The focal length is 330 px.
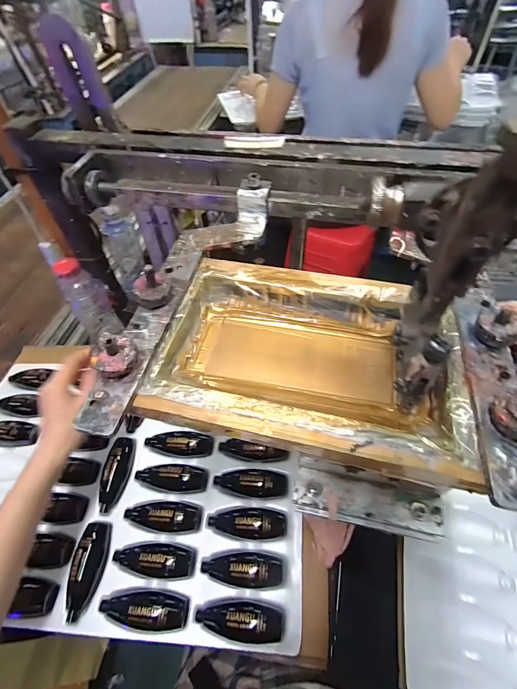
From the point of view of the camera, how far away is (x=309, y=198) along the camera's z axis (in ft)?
1.102

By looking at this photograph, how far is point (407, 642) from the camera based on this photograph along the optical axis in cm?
36.6

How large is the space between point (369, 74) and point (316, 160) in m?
0.818

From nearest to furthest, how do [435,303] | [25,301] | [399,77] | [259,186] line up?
1. [435,303]
2. [259,186]
3. [25,301]
4. [399,77]

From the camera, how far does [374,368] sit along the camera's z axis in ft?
0.889

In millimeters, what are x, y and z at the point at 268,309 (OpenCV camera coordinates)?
(9, -32, 307)

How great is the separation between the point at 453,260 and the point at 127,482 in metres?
0.497

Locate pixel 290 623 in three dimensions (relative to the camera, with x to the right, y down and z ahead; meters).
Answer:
(0.037, 0.327, 0.388)

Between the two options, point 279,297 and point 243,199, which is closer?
point 279,297

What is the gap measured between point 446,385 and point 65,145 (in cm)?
49.4

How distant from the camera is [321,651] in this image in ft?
1.264

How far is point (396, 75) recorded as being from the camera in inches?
36.30

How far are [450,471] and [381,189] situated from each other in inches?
6.77

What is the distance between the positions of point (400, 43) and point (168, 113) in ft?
4.465

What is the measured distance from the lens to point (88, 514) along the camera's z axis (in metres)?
0.467

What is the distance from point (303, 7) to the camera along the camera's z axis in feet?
2.841

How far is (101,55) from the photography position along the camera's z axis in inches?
80.92

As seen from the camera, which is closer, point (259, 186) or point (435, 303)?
point (435, 303)

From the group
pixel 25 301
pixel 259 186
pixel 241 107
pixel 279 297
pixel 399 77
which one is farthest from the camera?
pixel 241 107

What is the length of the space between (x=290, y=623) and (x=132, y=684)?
1.095m

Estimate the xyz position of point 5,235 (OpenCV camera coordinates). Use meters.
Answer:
(-0.764, -0.330, 1.000)

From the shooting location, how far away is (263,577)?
40.0 cm

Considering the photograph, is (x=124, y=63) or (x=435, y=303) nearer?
(x=435, y=303)
